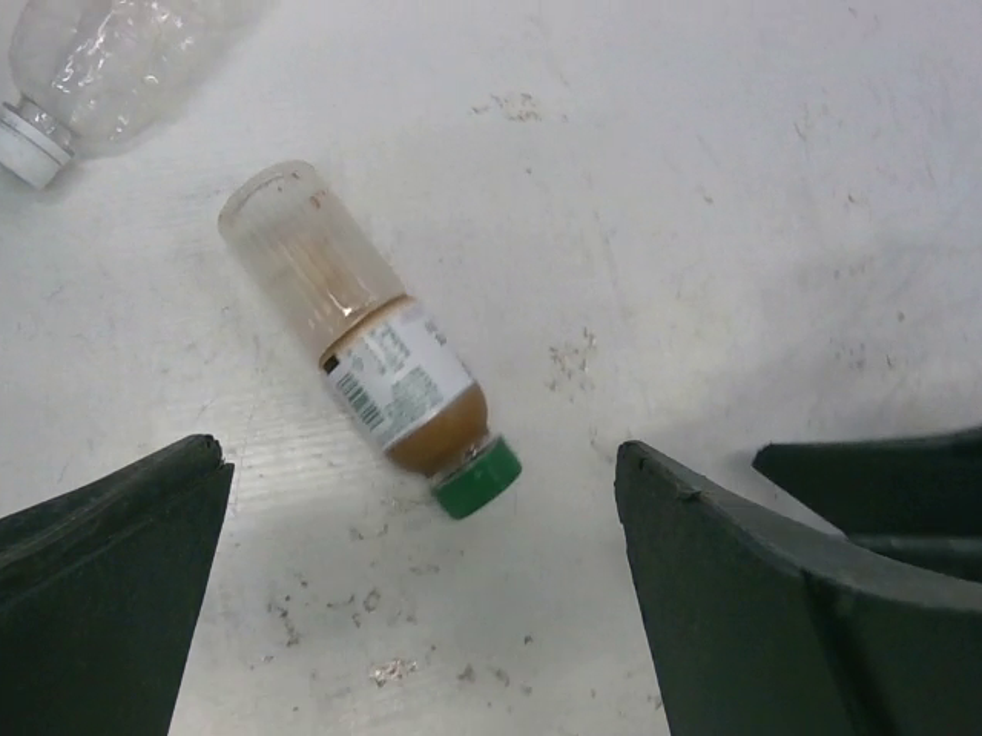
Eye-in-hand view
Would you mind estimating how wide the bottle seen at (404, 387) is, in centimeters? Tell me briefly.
Probably around 5.1 centimeters.
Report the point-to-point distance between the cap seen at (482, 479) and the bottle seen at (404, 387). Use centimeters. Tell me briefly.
Around 5.1 centimeters, point to point.
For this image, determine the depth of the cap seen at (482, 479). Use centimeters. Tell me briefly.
Looks like 27.9 centimeters.
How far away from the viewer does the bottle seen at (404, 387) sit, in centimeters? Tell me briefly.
Estimated at 27.3 centimeters.
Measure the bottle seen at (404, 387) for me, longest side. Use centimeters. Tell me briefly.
I'd guess 18.7 centimeters.
